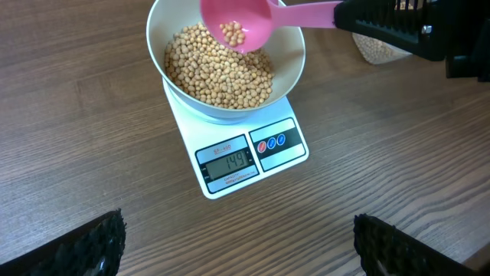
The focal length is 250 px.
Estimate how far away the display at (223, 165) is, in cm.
31.1
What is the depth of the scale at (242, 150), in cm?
33.6
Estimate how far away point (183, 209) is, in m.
0.299
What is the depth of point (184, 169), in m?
0.312
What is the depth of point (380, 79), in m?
0.424
